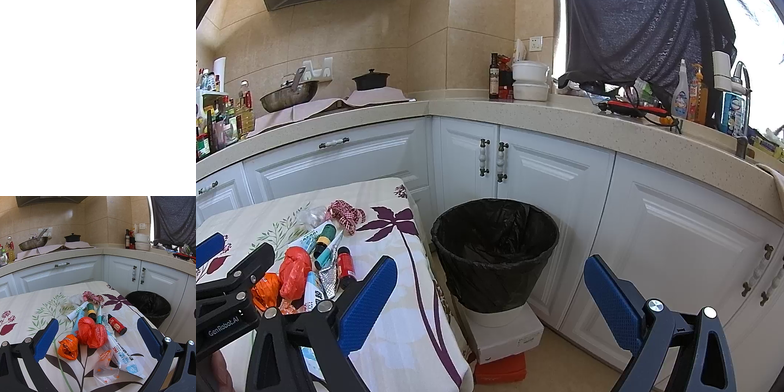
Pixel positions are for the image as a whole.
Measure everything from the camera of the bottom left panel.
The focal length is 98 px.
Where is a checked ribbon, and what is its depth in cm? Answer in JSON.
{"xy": [93, 297], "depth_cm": 35.2}
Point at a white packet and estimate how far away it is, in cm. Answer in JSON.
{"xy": [121, 354], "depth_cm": 14.8}
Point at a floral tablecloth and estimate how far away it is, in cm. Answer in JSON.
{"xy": [17, 309], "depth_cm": 30.1}
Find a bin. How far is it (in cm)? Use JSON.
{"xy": [148, 306], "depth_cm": 57.6}
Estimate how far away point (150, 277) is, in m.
0.577
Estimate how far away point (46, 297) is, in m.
0.390
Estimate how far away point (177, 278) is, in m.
0.420
